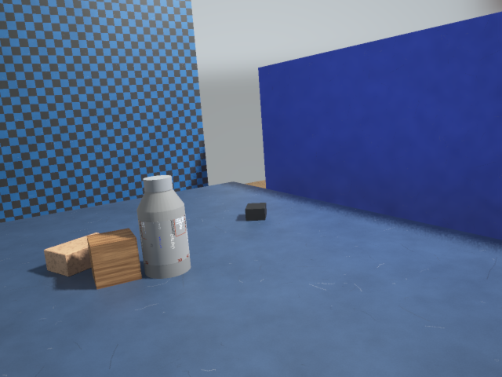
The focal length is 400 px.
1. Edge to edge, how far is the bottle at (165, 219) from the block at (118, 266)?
0.6 centimeters
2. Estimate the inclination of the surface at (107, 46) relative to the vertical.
0°
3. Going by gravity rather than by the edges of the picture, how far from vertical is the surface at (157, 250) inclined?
0°
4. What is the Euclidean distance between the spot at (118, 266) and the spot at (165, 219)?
7.0 centimeters
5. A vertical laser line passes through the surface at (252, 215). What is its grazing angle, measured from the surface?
0°
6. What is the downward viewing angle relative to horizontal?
11°
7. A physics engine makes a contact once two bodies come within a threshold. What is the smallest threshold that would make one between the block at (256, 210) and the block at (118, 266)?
20.5 centimeters
